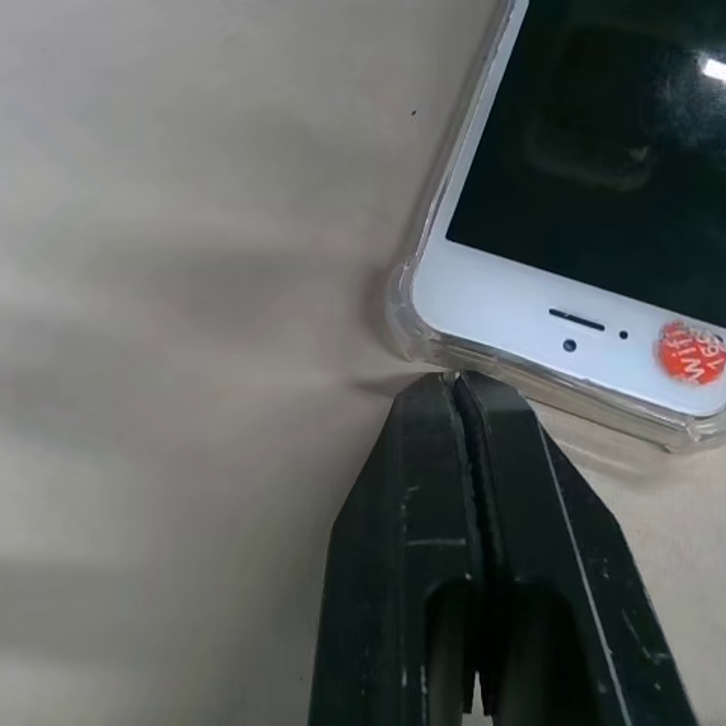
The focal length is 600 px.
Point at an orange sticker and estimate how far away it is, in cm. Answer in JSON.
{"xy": [694, 353], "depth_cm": 9.5}
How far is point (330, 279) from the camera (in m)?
0.107
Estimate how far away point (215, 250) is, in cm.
10.7
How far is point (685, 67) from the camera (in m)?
0.107
